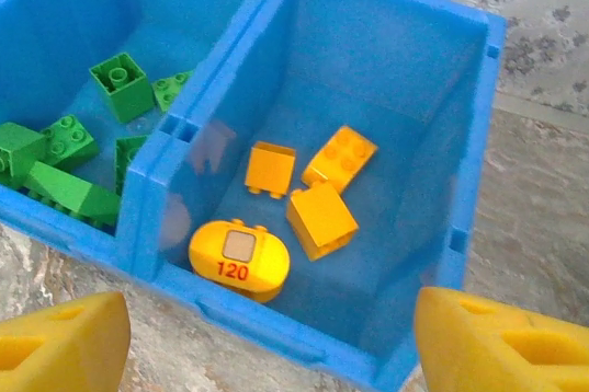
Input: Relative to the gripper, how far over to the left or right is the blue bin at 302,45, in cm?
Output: Just about 2.8 cm to the right.
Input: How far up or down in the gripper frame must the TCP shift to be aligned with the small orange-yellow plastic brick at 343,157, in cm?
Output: You'd move 7.1 cm down.
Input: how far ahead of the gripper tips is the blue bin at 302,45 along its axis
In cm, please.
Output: Roughly 28.1 cm.
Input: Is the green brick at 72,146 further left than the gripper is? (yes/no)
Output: Yes
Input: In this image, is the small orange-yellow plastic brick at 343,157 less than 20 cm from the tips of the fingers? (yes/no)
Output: No
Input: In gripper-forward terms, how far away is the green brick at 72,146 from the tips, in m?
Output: Approx. 0.214 m.
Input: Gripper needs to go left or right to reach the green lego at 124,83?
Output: left
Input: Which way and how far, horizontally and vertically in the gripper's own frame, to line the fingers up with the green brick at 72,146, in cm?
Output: Go 14.3 cm to the left and 5.9 cm down.
